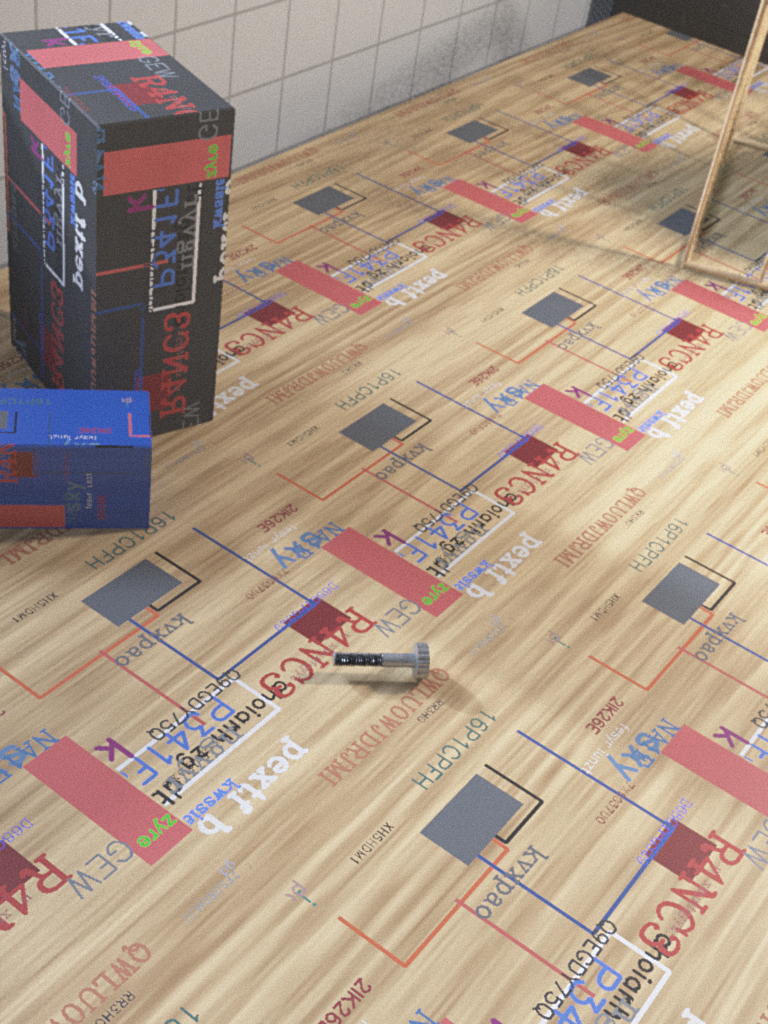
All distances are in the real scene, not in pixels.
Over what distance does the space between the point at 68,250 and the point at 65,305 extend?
30mm

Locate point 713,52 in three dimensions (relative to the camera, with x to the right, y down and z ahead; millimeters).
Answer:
(282, -393, 1181)

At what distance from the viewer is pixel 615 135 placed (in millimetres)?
1010

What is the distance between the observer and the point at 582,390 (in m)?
0.734

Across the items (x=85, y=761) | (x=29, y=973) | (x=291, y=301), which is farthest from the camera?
(x=291, y=301)

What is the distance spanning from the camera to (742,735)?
55.1 cm

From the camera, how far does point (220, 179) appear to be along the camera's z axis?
0.585m

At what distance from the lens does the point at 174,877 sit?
1.518 ft

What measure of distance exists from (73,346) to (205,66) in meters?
0.322

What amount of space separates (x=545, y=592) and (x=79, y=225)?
0.253 m

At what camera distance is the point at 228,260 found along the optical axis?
0.790 metres

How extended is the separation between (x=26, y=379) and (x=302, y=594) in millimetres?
195

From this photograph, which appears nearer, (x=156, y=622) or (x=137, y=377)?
(x=156, y=622)

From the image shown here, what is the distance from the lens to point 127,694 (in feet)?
1.717

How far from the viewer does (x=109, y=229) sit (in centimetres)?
56.8

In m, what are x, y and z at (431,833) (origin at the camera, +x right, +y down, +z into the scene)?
(0.017, 0.115, 0.492)

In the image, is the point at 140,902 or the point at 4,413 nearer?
the point at 140,902

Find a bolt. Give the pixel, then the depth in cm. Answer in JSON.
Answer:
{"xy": [389, 660], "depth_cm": 54.4}
